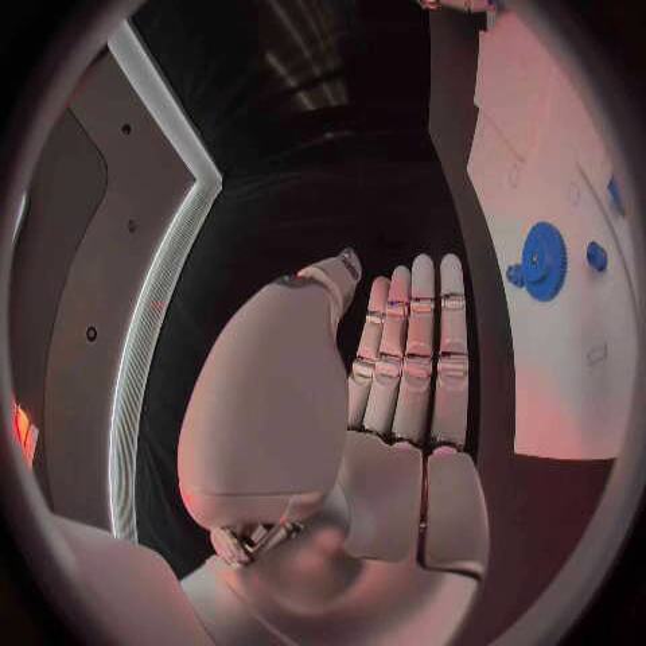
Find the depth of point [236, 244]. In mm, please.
Approx. 1039 millimeters
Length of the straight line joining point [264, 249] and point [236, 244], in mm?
Approx. 262 millimeters
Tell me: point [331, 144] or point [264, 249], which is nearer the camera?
Point [264, 249]
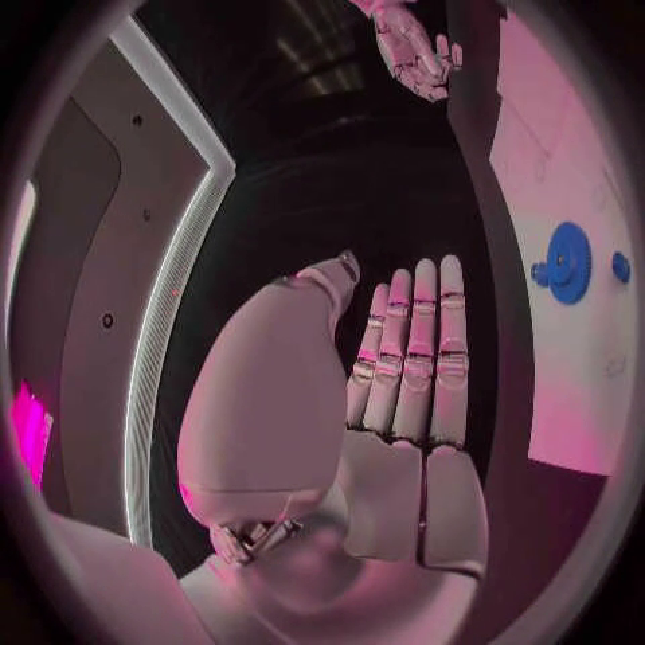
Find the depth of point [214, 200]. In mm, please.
Approx. 1316 millimeters
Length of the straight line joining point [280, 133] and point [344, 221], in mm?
Approx. 1021 millimeters
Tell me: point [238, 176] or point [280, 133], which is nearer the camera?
Point [280, 133]
